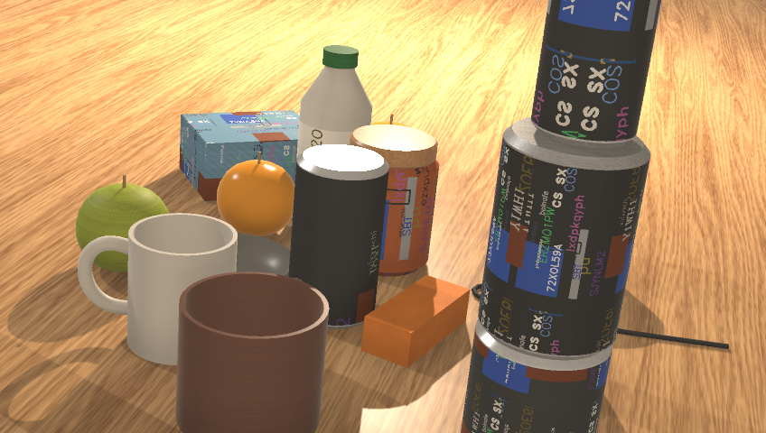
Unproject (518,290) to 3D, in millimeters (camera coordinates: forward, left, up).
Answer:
(570, -68, -37)

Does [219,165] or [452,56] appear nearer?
[219,165]

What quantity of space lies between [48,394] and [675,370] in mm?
432

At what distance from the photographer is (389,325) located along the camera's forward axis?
0.780 metres

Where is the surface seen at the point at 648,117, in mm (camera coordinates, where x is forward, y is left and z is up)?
(1436, -335, 125)

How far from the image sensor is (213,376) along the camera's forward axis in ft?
2.137

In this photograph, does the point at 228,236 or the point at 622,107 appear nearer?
the point at 622,107

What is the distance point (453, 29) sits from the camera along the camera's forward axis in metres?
1.816

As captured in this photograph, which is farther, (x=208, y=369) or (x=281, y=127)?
(x=281, y=127)

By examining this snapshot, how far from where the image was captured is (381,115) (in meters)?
1.334

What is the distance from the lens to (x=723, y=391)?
794mm

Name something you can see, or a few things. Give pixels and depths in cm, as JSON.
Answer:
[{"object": "can", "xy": [560, 243], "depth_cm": 55.2}, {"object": "block", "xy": [415, 320], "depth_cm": 79.0}]

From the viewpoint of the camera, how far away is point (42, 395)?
707mm

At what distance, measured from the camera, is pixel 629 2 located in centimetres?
52.3

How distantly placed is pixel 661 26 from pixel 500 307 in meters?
1.531

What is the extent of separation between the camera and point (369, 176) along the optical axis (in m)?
0.784

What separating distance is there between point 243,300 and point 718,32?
1.498 metres

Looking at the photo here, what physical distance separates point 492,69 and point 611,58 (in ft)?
3.524
